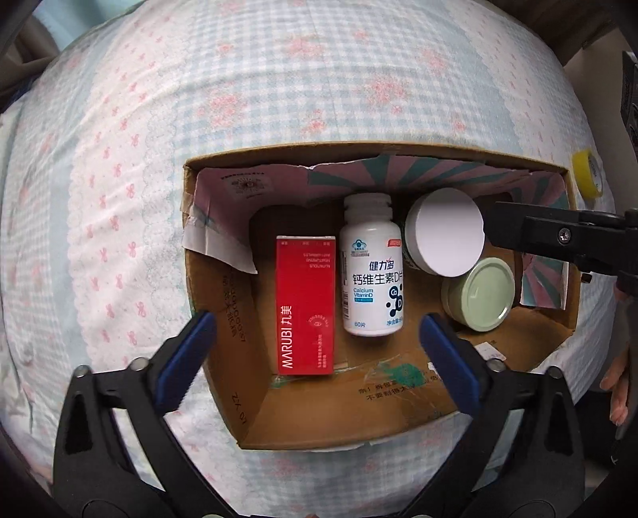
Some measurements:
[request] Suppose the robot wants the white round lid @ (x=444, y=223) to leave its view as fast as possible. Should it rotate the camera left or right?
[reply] left
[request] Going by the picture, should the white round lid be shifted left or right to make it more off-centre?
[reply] right
